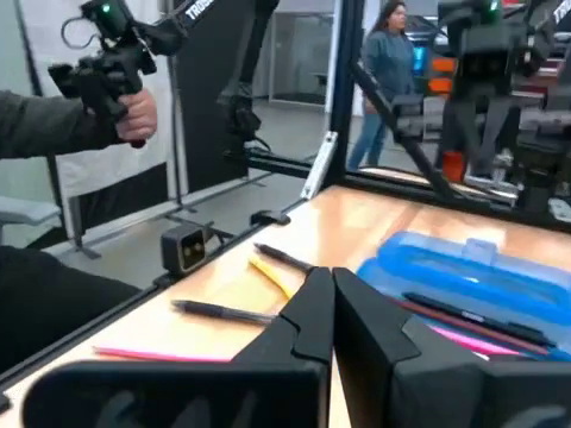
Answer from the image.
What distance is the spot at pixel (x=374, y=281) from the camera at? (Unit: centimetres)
42.7 centimetres

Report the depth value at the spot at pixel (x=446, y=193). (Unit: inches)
27.9 inches

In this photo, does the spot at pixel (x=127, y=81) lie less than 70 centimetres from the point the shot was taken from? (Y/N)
Y

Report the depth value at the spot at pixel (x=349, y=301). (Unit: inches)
3.2 inches

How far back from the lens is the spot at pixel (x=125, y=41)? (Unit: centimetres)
53.9 centimetres

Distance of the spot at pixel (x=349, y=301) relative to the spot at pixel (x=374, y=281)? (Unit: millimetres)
361 millimetres

